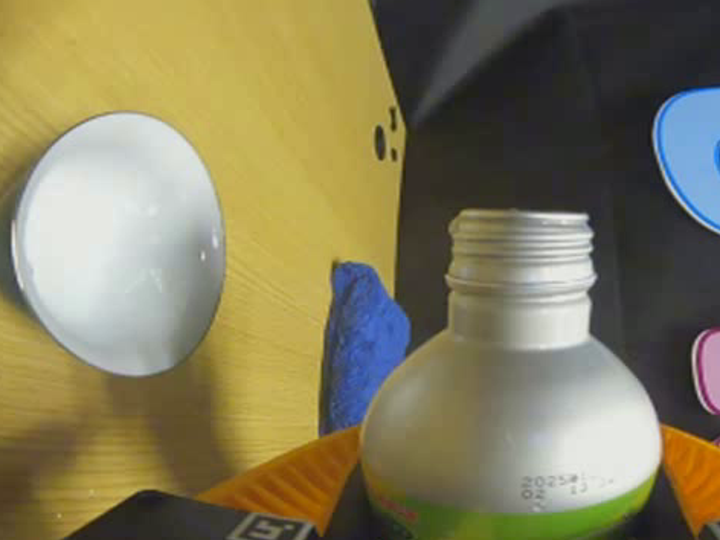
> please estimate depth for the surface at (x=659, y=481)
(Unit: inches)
The surface at (x=659, y=481) sits 3.3 in from the camera.
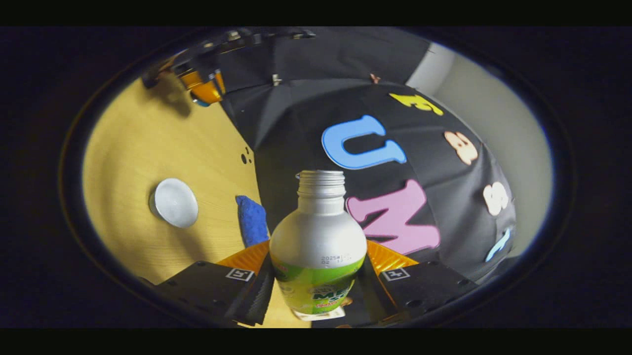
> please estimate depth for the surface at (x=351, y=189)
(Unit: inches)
The surface at (x=351, y=189) sits 21.6 in from the camera.
